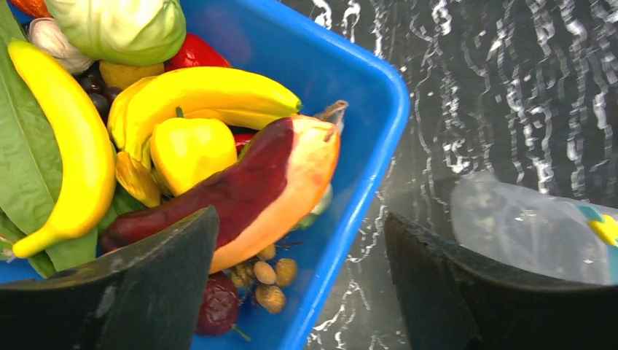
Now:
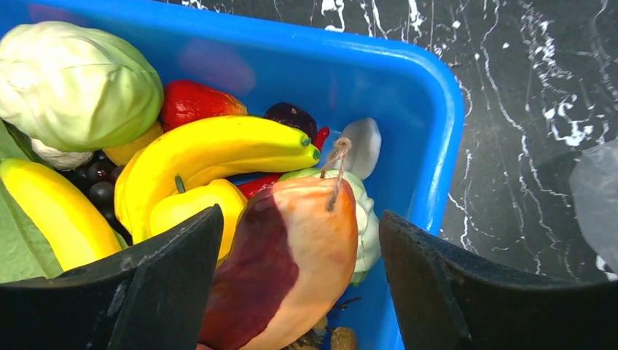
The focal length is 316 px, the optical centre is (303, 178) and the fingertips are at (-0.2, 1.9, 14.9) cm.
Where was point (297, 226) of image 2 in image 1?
[300, 147]
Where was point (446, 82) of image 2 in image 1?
[401, 94]
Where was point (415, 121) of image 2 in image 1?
[371, 122]
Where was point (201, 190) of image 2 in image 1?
[204, 121]
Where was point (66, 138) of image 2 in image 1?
[106, 39]
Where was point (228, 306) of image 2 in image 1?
[218, 208]
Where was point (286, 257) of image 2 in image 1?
[281, 171]
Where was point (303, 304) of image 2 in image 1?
[278, 217]
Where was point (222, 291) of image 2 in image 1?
[220, 192]
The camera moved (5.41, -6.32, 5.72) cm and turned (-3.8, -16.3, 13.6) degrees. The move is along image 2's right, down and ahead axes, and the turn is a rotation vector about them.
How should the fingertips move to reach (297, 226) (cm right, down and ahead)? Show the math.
In image 1: (300, 147)
Lens distortion: small
Without the rotation = (300, 147) rotated by (3.8, 16.3, -13.6) degrees = (381, 115)
Shift in y = 115 − 226 = -111 px
Pixels from centre = 115 − 178 = -63 px
Depth = (focal length × move down − pixels from centre × move ahead) / shift = (316 × (-6.32) − (-63) × 5.72) / (-111) = (-1997.12 − (-360.36)) / (-111) = -1636.76 / (-111) = 14.7 cm
Right of the camera = (x − centre x) × depth / focal length = (297 − 303) × 14.7 / 316 = -0.3 cm
Down from the camera = (y − centre y) × depth / focal length = (226 − 178) × 14.7 / 316 = 2.2 cm
Offset = (right, down, depth) − fingertips = (-0.3, 2.2, 14.7) − (-0.2, 1.9, 14.9) = (-0.1, 0.3, -0.2) cm
Would the fingertips close on that exact spot? yes
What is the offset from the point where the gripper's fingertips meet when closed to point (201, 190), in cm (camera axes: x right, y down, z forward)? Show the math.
In image 1: (204, 121)
Lens distortion: small
Without the rotation = (204, 121) rotated by (3.8, 16.3, -13.6) degrees = (283, 116)
Shift in x = 283 − 201 = 82 px
Pixels from centre = 283 − 303 = -20 px
Depth = (focal length × move right − pixels from centre × move ahead) / shift = (316 × 5.41 − (-20) × 5.72) / 82 = (1709.56 − (-114.4)) / 82 = 1823.96 / 82 = 22.2 cm
Right of the camera = (x − centre x) × depth / focal length = (201 − 303) × 22.2 / 316 = -7.2 cm
Down from the camera = (y − centre y) × depth / focal length = (190 − 178) × 22.2 / 316 = 0.8 cm
Offset = (right, down, depth) − fingertips = (-7.2, 0.8, 22.2) − (-0.2, 1.9, 14.9) = (-7.0, -1.1, 7.3) cm
Would the fingertips close on that exact spot? no
